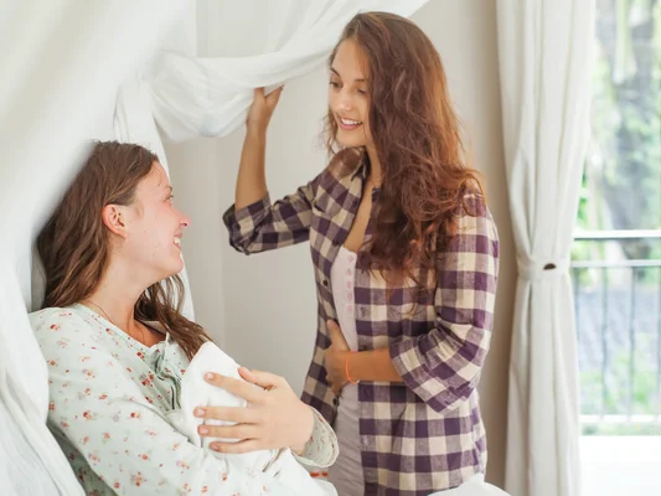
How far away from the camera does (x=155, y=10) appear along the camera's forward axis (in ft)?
2.05

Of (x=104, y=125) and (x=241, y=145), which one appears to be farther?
(x=241, y=145)

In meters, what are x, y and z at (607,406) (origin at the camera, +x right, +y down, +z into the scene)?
(0.96, 0.55, 2.74)

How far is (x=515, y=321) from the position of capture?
2365mm

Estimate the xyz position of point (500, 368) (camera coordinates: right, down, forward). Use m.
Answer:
(0.54, 0.38, 2.48)

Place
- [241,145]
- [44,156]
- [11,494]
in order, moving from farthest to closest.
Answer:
[241,145], [11,494], [44,156]

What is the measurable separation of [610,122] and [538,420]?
1.00 metres

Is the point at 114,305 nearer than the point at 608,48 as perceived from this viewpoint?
Yes

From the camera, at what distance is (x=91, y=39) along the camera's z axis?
0.58 m

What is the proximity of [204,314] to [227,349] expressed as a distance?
170mm

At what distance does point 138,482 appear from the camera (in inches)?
39.0

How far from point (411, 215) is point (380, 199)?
115 mm

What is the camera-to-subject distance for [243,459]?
1.10 metres

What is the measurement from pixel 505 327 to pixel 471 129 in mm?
628

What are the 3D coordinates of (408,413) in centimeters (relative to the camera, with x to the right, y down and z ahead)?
(16, 34, 163)

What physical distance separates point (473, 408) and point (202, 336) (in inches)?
25.2

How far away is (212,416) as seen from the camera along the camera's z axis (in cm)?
106

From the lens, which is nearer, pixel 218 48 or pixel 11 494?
pixel 11 494

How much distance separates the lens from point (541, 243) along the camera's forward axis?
7.58 feet

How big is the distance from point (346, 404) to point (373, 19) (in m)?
0.82

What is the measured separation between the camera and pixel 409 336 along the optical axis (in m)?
1.64

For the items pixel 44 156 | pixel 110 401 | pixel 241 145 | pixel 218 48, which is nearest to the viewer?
pixel 44 156

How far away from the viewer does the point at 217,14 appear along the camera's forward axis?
155 cm
